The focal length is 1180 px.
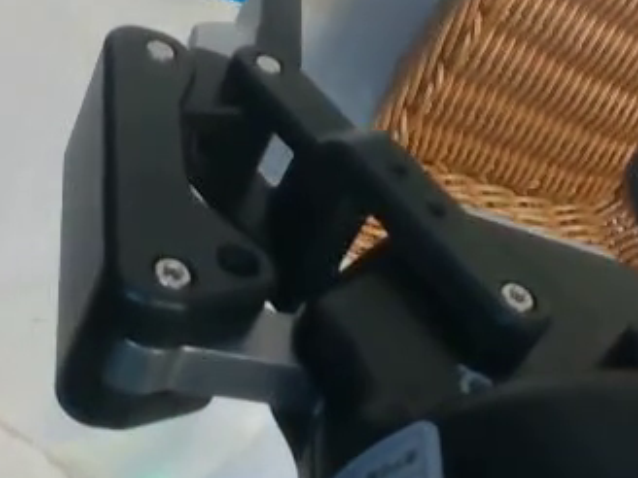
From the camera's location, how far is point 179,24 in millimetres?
479

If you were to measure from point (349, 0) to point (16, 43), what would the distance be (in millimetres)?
135

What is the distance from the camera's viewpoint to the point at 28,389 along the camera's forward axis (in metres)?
0.612

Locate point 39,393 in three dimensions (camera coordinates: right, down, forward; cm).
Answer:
(-14.4, 8.0, 61.5)

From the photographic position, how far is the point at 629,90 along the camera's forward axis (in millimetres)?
524

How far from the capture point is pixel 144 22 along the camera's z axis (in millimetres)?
476

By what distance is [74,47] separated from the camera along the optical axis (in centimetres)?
47.9

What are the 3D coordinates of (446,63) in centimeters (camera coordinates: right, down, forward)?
(4.7, -6.5, 43.8)

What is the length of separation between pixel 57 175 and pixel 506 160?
20.2cm

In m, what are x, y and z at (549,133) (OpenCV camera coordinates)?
(0.104, -0.048, 0.534)

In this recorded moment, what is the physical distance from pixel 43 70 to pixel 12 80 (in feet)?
0.044

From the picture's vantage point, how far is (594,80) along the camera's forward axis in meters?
0.517

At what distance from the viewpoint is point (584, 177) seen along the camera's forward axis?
1.829 feet

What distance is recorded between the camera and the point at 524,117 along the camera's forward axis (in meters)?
0.525

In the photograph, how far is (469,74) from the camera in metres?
0.503
